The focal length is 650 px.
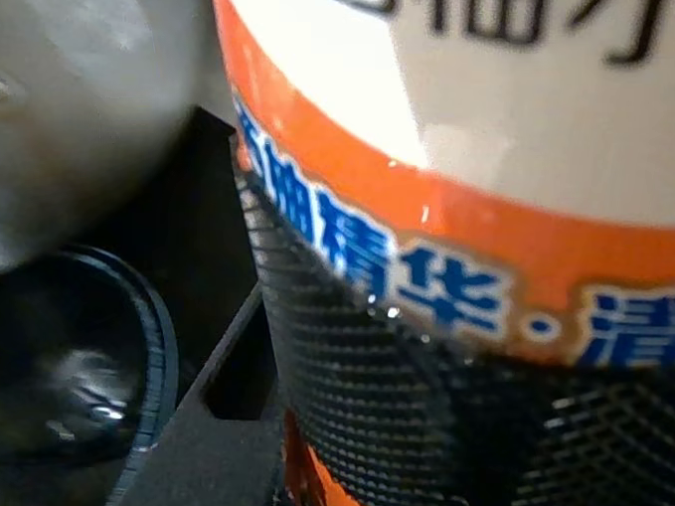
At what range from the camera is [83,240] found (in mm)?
276

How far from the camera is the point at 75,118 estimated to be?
0.794 ft

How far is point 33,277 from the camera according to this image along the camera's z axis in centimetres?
27.3

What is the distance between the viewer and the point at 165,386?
0.225 meters

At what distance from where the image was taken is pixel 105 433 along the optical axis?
0.229 m

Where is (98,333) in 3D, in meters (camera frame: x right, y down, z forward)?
(-0.088, 0.030, 0.250)

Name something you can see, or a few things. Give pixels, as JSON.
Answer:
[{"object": "bottle", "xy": [616, 93]}]

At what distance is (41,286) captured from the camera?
0.887 feet

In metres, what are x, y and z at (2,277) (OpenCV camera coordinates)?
(-0.132, 0.010, 0.272)

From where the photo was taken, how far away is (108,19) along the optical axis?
0.237 meters

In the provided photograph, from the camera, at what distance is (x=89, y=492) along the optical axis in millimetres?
219
